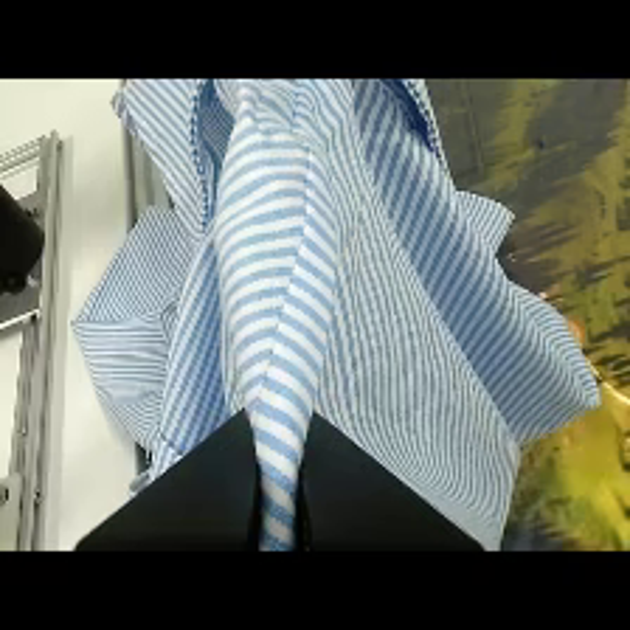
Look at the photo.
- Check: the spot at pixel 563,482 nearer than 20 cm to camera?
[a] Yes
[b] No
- [b] No
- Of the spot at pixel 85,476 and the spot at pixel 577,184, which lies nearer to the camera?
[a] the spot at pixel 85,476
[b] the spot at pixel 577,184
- [a] the spot at pixel 85,476
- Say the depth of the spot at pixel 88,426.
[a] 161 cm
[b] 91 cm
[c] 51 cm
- [c] 51 cm
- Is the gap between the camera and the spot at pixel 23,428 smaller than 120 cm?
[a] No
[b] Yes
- [b] Yes
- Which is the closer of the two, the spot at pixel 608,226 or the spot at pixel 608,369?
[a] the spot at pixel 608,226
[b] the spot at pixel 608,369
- [b] the spot at pixel 608,369
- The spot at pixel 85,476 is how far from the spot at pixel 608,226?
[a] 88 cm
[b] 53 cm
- [b] 53 cm
